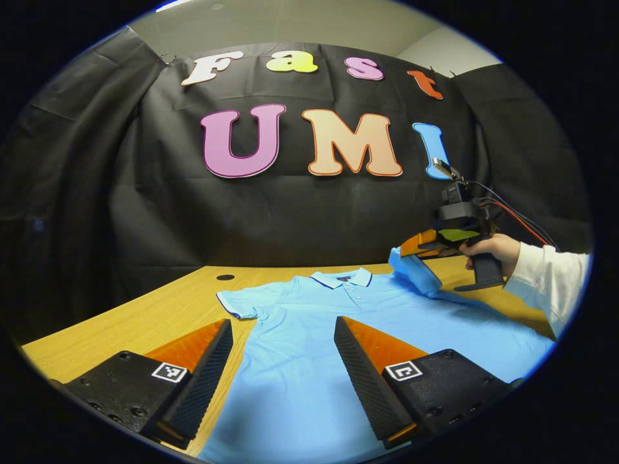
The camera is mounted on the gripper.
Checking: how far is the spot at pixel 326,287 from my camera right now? around 18.2 in
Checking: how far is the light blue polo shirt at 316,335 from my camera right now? around 9.7 in
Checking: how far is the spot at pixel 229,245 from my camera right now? around 25.5 in
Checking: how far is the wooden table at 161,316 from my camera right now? around 10.7 in
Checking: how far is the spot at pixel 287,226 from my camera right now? around 25.7 in
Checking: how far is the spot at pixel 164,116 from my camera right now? around 22.2 in
